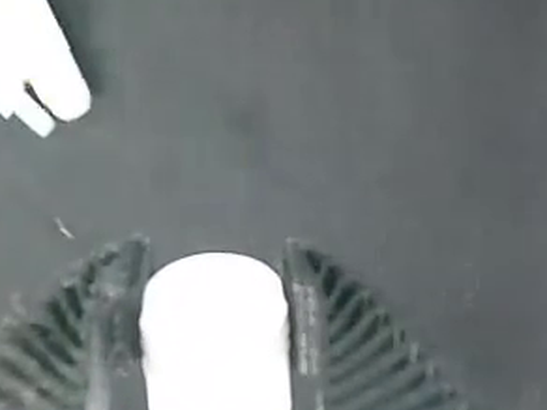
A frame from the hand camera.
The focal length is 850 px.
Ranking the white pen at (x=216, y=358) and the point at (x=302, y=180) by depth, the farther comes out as the point at (x=302, y=180).
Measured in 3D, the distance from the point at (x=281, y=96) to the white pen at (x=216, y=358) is 123 millimeters.
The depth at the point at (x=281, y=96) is 232 millimeters.
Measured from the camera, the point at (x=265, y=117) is 233 millimeters away.
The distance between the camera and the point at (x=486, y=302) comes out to 260 millimeters.
